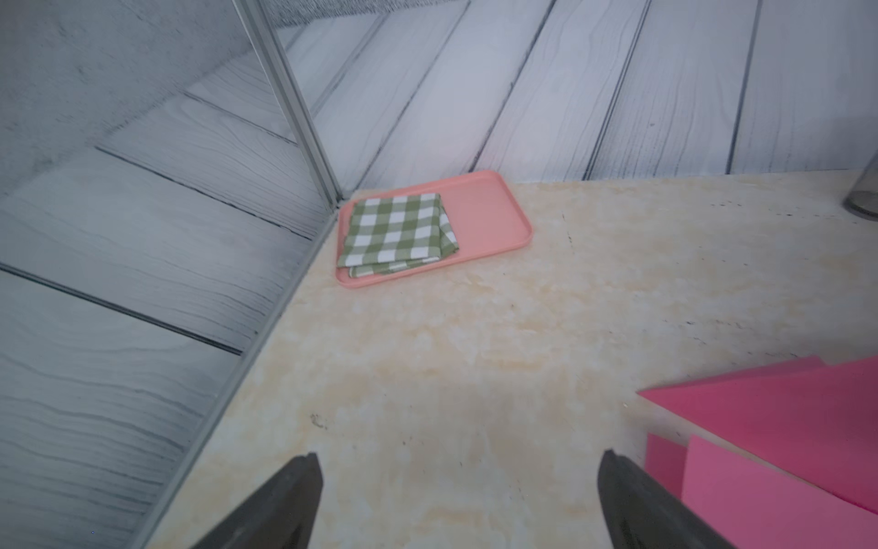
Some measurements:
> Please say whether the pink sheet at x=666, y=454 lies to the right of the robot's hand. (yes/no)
yes
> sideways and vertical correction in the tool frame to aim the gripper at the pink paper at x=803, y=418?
right: 0.258m; down: 0.092m
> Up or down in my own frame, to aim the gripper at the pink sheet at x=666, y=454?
down
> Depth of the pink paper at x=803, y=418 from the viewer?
0.220m
